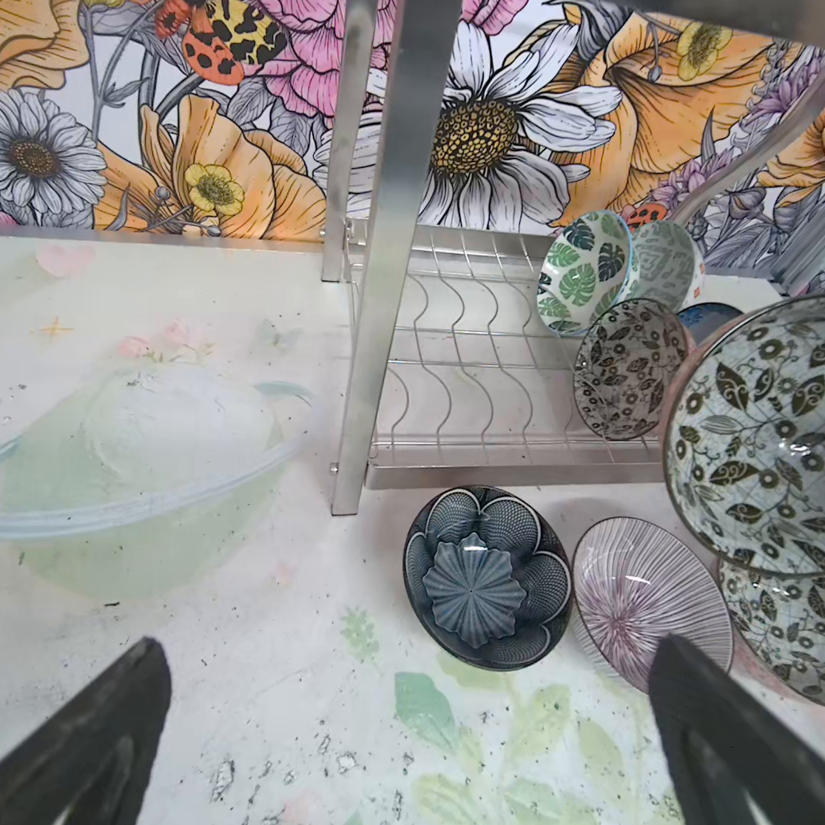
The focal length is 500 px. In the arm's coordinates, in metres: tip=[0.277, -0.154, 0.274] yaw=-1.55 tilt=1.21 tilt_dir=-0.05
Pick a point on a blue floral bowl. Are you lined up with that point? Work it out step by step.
Blue floral bowl: pixel (483, 558)
Going straight down, the gripper lands at: (321, 804)
Gap right in the picture ≈ 0.105 m
Gap up in the picture ≈ 0.138 m
Picture right, in the arm's axes = (cos(yaw), sin(yaw)) = (cos(-1.55), sin(-1.55)) = (0.021, -1.000)
Picture up, in the arm's axes = (-sin(yaw), cos(yaw)) = (1.000, 0.021)
Move = gap right · picture right + gap up · picture up = 0.105 · (0.021, -1.000) + 0.138 · (1.000, 0.021) = (0.140, -0.102) m
Target = tip + move = (0.277, -0.154) + (0.140, -0.102) = (0.417, -0.256) m
Distance to move = √(0.140² + (-0.102)²) = 0.173 m
Lined up (within 0.02 m)? 0.173 ≥ 0.02, so no
